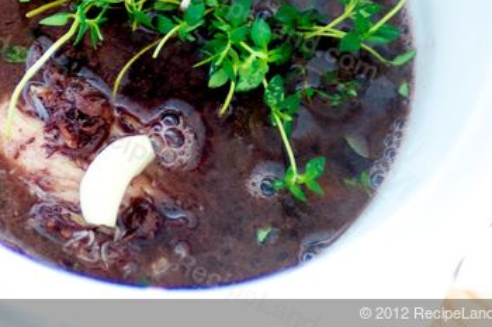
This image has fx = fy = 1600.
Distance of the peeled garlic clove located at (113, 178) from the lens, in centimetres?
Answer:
about 47.1 cm
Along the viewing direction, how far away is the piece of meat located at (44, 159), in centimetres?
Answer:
about 48.7 cm
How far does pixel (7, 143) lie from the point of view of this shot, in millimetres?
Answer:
about 488 mm
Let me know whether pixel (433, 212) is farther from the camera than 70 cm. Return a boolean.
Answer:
false
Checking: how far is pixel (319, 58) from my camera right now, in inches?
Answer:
about 19.6 in
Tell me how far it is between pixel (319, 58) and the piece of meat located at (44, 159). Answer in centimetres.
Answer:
about 9.1 cm
